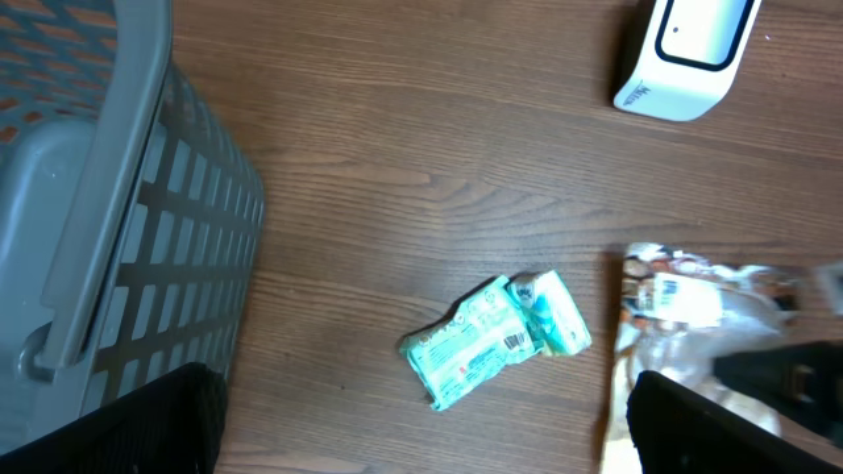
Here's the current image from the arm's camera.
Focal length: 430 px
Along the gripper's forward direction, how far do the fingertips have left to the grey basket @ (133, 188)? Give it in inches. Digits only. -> 3.1
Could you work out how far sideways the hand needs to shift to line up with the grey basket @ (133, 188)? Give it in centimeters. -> 10.6 left
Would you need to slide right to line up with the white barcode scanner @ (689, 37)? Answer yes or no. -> yes
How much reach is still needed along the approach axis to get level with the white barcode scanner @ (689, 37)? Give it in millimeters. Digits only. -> 346
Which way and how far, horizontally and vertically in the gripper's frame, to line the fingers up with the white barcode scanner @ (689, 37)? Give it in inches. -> 9.3 right; 2.6 up
